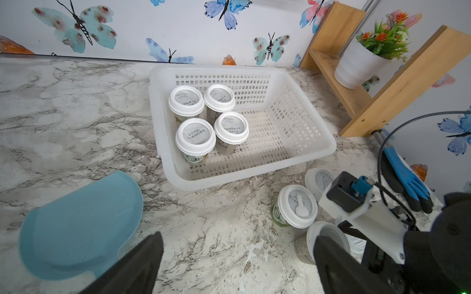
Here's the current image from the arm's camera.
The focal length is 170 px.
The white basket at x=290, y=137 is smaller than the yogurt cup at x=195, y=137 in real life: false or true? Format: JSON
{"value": "false"}
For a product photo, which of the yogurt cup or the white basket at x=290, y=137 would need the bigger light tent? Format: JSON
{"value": "the white basket"}
